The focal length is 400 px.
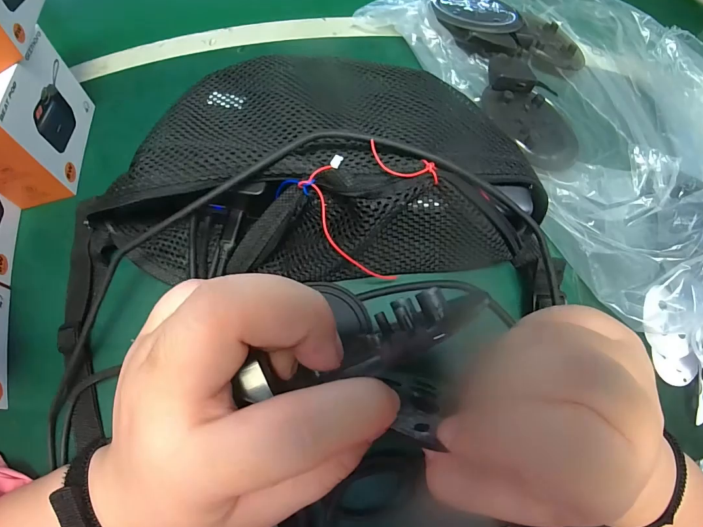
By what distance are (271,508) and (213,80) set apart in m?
0.24

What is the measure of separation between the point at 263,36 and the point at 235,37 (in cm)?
2.6

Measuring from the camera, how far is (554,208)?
26.7 centimetres

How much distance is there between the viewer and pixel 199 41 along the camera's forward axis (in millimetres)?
314

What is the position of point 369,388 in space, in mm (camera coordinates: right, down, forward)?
(5, 31, 97)

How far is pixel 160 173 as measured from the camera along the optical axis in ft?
0.65

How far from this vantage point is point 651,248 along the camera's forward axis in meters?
0.25

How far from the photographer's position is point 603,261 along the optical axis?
0.25m

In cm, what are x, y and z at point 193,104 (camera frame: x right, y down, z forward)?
(-9.8, -10.3, 22.7)

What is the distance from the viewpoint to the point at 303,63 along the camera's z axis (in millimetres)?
245

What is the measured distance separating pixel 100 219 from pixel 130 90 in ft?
0.51

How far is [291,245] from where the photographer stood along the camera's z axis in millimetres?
231

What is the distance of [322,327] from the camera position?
0.325ft

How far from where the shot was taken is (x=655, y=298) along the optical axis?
254 mm

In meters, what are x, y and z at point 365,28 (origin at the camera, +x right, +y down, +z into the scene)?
(0.017, -0.216, 0.323)
